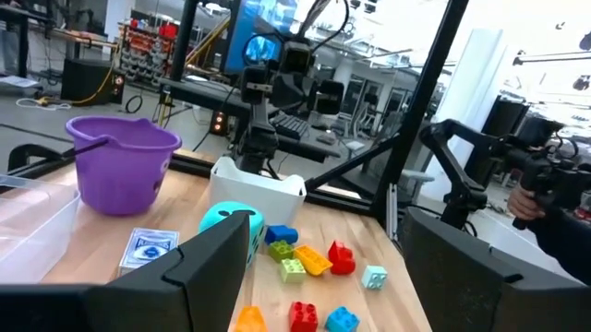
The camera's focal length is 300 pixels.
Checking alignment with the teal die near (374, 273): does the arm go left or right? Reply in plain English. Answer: The side of the gripper that the teal die near (374, 273) is on is the right.
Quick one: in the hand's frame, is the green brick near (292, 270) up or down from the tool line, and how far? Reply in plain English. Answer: The up/down offset of the green brick near (292, 270) from the tool axis, in the gripper's frame, is 24.6 cm down.
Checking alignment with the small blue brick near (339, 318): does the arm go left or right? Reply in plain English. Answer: The side of the gripper that the small blue brick near (339, 318) is on is the right.
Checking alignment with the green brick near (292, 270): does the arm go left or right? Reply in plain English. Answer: The side of the gripper that the green brick near (292, 270) is on is the left.
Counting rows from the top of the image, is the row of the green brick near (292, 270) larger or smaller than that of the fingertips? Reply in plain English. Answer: The row number is larger for the green brick near (292, 270).
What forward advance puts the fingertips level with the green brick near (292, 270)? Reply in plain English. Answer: The along-axis distance from the fingertips to the green brick near (292, 270) works out to 27.9 cm.
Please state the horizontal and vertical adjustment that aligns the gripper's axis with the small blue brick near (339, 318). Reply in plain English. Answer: The in-plane displacement from the gripper axis to the small blue brick near (339, 318) amounts to 4.3 cm to the right and 25.8 cm down.
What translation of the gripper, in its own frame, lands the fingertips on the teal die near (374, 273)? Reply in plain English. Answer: The TCP reaches the teal die near (374, 273) after a tool-frame translation of 11.7 cm to the right, 27.9 cm down and 31.4 cm forward.
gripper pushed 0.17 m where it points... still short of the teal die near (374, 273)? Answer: Yes
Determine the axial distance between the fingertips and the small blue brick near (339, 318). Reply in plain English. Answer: Ignoring sideways offset, the small blue brick near (339, 318) is ahead of the fingertips along the gripper's pointing direction by 20.0 cm.
